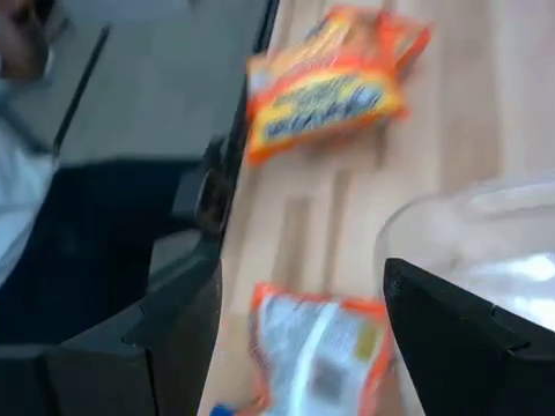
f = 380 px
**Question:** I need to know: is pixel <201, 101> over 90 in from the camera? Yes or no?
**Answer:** No.

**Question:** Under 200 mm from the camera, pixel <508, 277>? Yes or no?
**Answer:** No.

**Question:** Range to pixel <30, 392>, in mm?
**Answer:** 34 mm.

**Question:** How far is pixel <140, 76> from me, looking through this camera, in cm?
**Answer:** 157.9 cm.

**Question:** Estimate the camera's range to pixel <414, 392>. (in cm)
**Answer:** 24.9 cm.

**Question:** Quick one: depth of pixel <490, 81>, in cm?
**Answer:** 34.2 cm.

